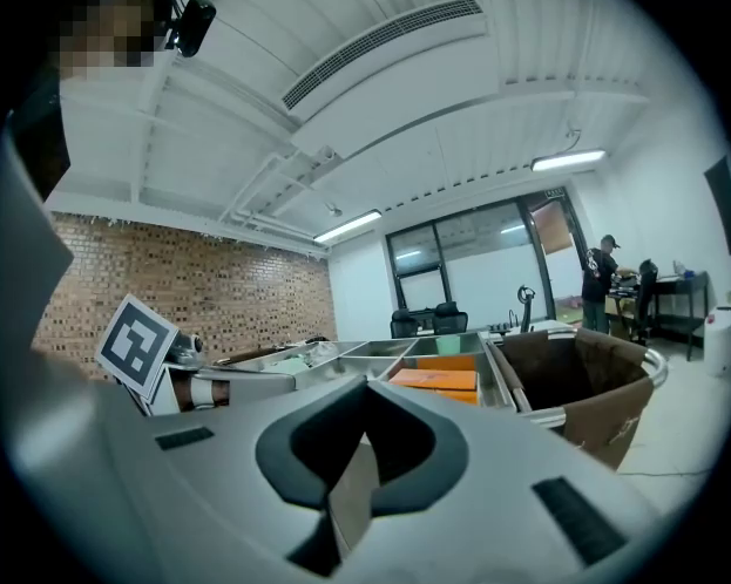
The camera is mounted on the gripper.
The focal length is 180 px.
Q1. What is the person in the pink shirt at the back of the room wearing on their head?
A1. The person's shirt is black, not pink, and they are wearing a dark cap.

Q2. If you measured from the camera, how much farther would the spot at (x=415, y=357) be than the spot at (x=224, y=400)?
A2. 0.30 m.

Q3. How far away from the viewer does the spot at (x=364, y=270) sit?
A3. 3.44 m.

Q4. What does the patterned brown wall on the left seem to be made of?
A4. Brick

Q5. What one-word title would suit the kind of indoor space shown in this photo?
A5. Workshop

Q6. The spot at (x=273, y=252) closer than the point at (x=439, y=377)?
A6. No.

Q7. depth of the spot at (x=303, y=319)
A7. 3.07 m.

